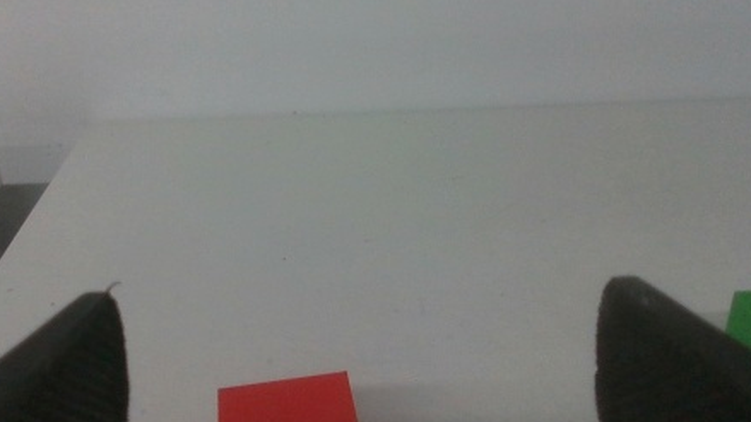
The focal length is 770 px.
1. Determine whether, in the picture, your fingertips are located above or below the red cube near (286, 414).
above
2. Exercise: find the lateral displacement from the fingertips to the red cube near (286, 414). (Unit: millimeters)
22 mm to the left
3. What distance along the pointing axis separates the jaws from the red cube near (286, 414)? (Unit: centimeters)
approximately 12.3 cm
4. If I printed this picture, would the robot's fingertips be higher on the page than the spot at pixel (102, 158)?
no
